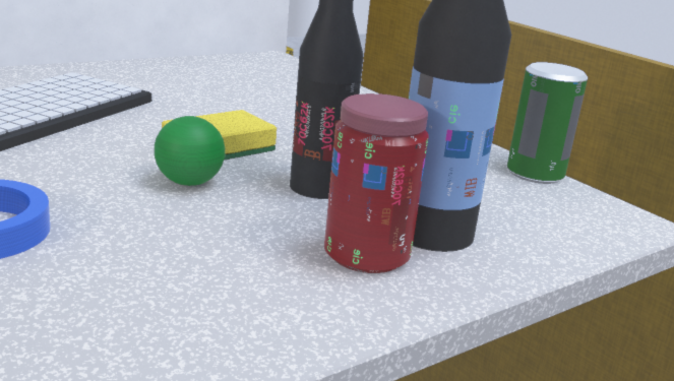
[request] Tell me the distance between the bottle seen at [325, 76] and the jar seen at [375, 182]. Report lengths in millimeters. Just the number.
[reply] 157
[request] Guess how far the keyboard seen at [21, 116] is from the lens. Report lengths in millimeters. Just the number.
[reply] 815
[request] Length of the straight line joining the keyboard seen at [21, 116] and point [318, 185] (millimeters)? Just the number.
[reply] 342
[request] Which one's nearer, the jar seen at [375, 182] or the bottle seen at [325, 76]?
[reply] jar
